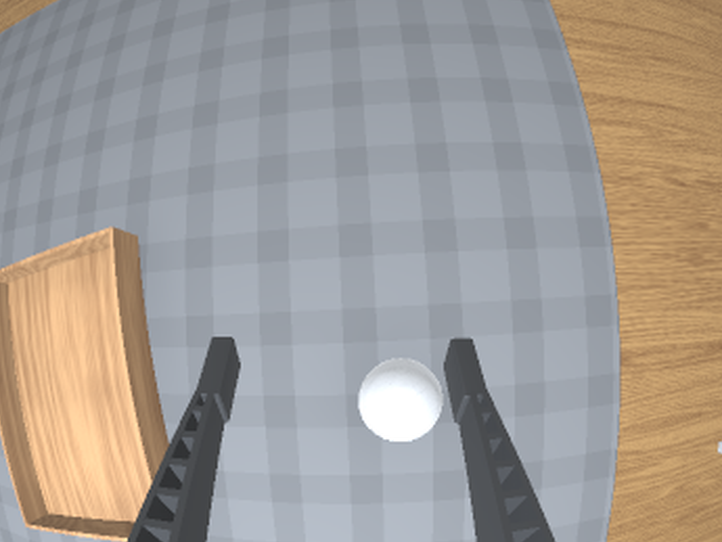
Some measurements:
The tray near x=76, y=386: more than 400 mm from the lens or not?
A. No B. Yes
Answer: A. No
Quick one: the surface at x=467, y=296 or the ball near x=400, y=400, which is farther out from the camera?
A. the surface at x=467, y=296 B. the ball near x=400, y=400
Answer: A. the surface at x=467, y=296
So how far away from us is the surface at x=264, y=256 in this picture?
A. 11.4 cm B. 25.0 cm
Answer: B. 25.0 cm
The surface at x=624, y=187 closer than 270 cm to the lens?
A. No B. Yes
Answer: B. Yes
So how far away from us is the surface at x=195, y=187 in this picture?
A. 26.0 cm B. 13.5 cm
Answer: A. 26.0 cm
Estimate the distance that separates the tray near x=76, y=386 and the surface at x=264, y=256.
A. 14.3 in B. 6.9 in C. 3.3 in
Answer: B. 6.9 in
